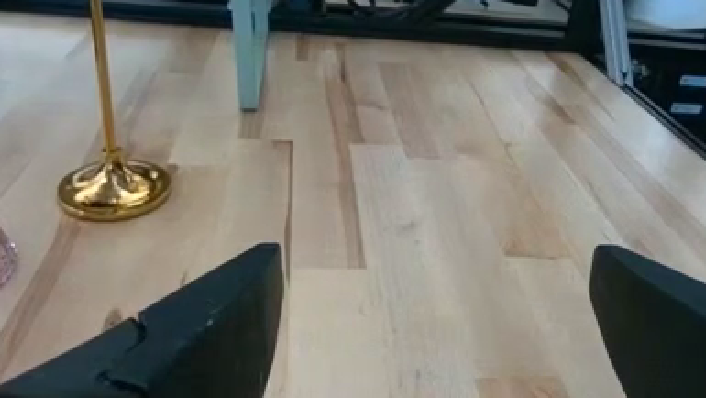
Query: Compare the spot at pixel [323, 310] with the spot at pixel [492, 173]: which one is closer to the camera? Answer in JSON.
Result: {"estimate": "spot at pixel [323, 310]"}
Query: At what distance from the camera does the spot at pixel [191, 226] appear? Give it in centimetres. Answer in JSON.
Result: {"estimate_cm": 33.7}
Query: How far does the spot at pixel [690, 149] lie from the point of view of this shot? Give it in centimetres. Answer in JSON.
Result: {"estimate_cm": 50.0}
